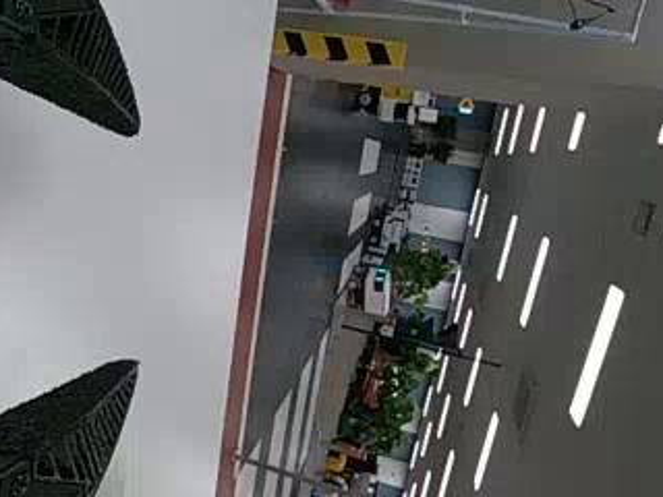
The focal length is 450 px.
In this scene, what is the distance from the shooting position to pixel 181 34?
34.6 cm

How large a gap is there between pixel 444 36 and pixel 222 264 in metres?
1.720

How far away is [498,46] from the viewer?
1817 millimetres

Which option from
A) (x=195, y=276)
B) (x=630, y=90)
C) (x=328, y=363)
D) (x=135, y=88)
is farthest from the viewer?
(x=328, y=363)

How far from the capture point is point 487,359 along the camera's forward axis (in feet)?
26.555

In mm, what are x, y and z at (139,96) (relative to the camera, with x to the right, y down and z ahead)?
(-139, -110, 317)

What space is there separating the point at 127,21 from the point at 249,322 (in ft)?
10.240

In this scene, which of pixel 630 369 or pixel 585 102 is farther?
pixel 630 369

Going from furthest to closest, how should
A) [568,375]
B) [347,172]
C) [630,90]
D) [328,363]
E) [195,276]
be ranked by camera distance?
[328,363] > [347,172] > [568,375] > [630,90] > [195,276]

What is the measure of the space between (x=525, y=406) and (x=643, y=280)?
2.676 meters

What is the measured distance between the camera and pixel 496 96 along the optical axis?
239.9 centimetres

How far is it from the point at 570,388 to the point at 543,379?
78.4cm

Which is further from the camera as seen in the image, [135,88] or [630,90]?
[630,90]

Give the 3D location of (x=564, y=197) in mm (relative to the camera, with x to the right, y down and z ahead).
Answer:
(3013, -659, 5884)

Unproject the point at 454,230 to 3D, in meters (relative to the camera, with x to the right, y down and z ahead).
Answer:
(3.812, -0.550, 14.085)

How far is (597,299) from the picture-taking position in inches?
165.83

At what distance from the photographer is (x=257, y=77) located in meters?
0.489

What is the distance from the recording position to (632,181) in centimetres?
400.0

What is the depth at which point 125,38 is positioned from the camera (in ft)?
0.958

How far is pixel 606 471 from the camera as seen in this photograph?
11.104ft

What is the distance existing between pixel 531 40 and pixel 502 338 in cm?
644.0

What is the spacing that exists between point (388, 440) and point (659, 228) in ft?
28.676

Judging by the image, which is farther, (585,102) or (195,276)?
(585,102)
